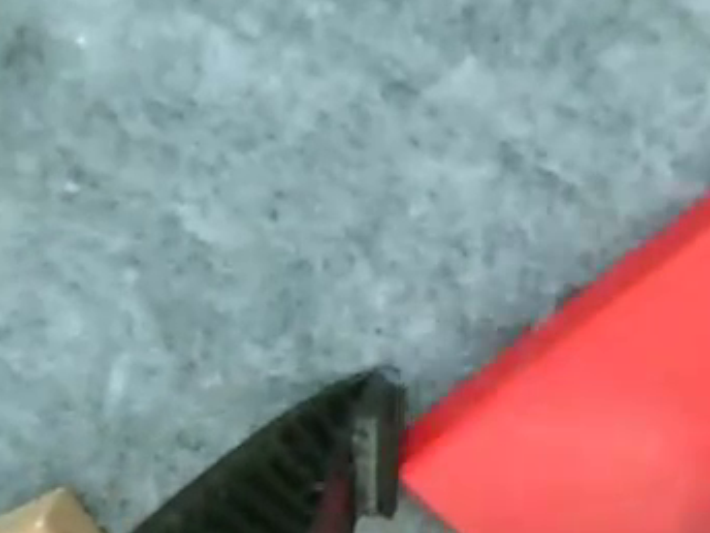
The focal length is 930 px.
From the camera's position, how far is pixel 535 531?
4.44 inches

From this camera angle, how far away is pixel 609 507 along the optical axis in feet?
0.363

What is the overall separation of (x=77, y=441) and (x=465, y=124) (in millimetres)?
65

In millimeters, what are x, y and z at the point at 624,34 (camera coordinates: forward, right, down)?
(96, 29, -25)

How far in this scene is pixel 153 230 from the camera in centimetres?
11.3

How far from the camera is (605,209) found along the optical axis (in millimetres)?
105

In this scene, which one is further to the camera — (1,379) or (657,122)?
(1,379)

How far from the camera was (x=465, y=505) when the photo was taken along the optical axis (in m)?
0.112

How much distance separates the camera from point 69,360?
0.121 m

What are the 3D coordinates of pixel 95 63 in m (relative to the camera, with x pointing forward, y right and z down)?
(0.106, -0.028, -0.022)

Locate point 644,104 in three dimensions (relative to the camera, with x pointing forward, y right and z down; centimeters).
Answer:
(9.9, 3.2, -1.8)

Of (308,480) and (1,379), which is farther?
(1,379)

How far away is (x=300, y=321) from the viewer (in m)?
0.115

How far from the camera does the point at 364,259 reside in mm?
111

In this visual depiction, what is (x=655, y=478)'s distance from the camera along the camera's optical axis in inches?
4.27

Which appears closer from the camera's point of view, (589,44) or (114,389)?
(589,44)

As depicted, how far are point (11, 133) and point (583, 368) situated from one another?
0.070 meters

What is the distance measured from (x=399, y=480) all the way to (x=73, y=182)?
54 millimetres

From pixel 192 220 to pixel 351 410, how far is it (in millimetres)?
29

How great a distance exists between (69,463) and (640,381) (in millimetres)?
74
